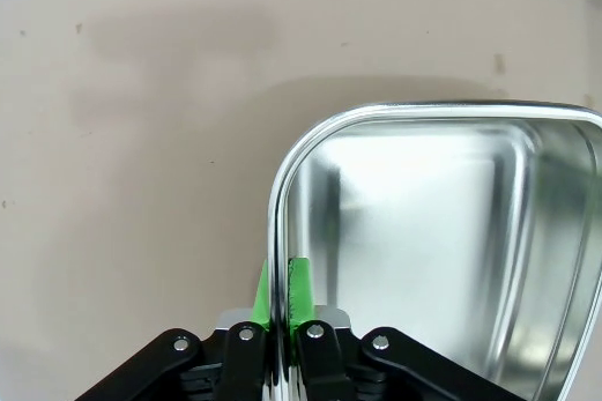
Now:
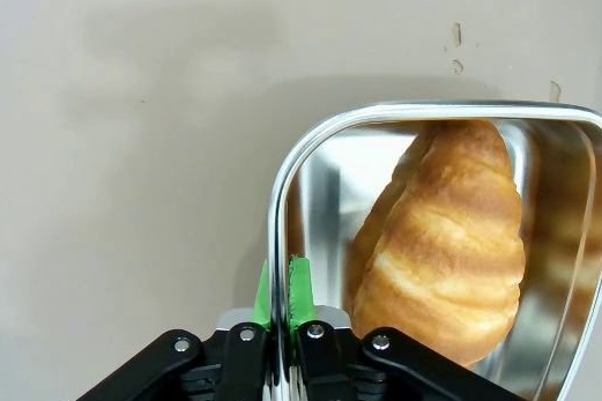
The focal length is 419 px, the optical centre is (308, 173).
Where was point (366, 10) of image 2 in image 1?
[409, 53]
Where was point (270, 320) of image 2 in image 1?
on the gripper
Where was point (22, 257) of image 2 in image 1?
[105, 314]
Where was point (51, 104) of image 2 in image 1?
[118, 173]
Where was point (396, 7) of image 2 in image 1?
[435, 46]
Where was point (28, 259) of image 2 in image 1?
[111, 316]
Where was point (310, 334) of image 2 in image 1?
on the gripper
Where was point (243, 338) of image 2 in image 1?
on the gripper
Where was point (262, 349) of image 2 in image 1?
on the gripper
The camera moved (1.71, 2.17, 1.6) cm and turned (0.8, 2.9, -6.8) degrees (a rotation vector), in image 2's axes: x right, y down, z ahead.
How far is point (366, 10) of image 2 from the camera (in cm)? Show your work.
In image 1: (409, 53)
Lens distortion: too large to triangulate
Estimated depth ≈ 16.2 cm
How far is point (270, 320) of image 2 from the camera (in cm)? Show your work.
In image 1: it moves with the camera, so can't triangulate
Estimated depth ≈ 11.8 cm
